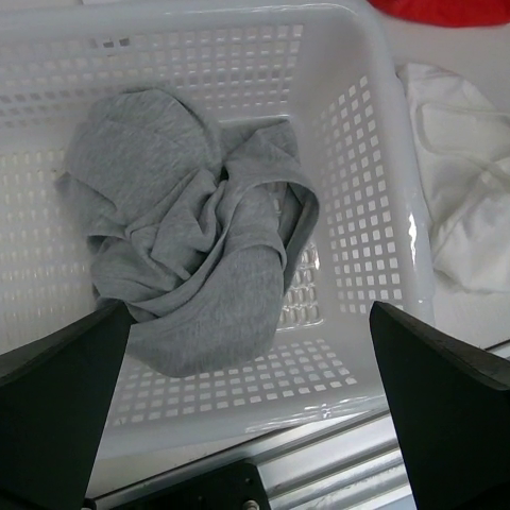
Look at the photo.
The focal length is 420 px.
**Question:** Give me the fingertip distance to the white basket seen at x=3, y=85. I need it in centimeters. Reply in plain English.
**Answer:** I estimate 25.6 cm.

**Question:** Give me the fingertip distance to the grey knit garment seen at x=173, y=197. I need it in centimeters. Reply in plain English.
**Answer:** I estimate 13.3 cm.

